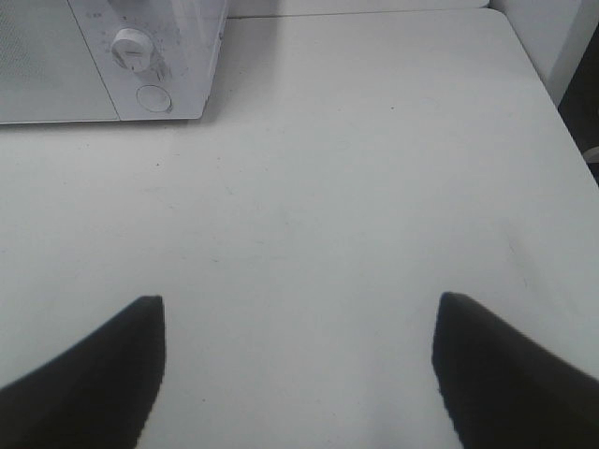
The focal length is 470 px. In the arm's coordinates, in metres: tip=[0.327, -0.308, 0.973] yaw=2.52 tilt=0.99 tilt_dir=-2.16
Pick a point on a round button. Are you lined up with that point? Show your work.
Round button: pixel (152, 98)
Where the gripper would land if lowered vertically: below the picture
Gap right in the picture ≈ -0.161 m
Gap up in the picture ≈ 0.343 m
Picture right, in the arm's axes = (cos(yaw), sin(yaw)) = (cos(2.52), sin(2.52)) = (-0.813, 0.582)
Picture up, in the arm's axes = (-sin(yaw), cos(yaw)) = (-0.582, -0.813)
Move = gap right * picture right + gap up * picture up = -0.161 * (-0.813, 0.582) + 0.343 * (-0.582, -0.813) = (-0.069, -0.373) m
Goal = tip + move = (0.327, -0.308) + (-0.069, -0.373) = (0.258, -0.681) m
Distance to move = sqrt((-0.069)^2 + (-0.373)^2) = 0.379 m
Lined up (within 0.02 m)? 0.379 >= 0.02, so no
